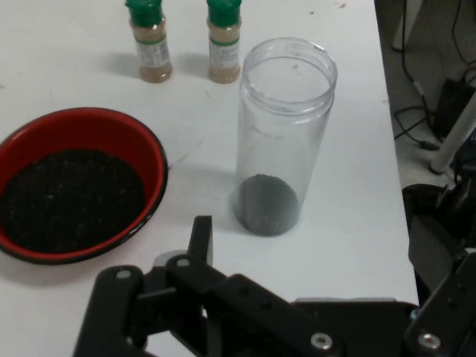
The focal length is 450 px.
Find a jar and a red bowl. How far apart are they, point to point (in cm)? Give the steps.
Jar: pixel (290, 74), depth ≈ 29.9 cm
Red bowl: pixel (111, 132), depth ≈ 42.5 cm
Offset across the image ≈ 15.6 cm
Depth offset = 42.5 − 29.9 = 12.6 cm
Total distance = √(offset across the image² + depth offset²) = √(15.6² + 12.6²) = 20.1 cm
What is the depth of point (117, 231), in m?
0.387
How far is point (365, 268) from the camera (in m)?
0.400
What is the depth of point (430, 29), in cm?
140.5
